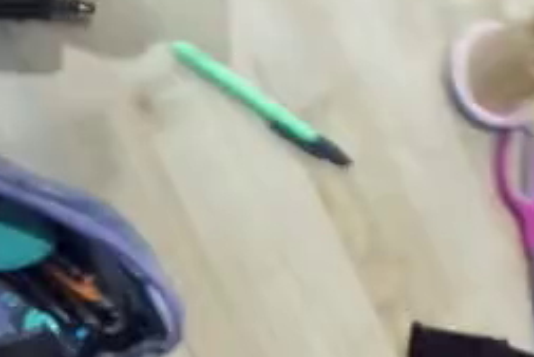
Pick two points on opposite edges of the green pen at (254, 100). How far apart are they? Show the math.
True size ≈ 14.2 cm
Edges: (173, 42), (345, 166)
Size in pixels = √((345 − 173)² + (166 − 42)²) = 212 px
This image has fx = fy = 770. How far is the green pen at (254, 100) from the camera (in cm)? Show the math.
Depth = focal length × true size / size in pixels = 770 × 14.2 / 212 = 51.6 cm
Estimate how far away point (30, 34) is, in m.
0.469
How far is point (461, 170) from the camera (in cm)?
58.0
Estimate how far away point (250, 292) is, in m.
0.509
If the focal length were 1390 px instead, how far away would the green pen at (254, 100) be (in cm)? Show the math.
Depth = focal length × true size / size in pixels = 1390 × 14.2 / 212 = 93.1 cm
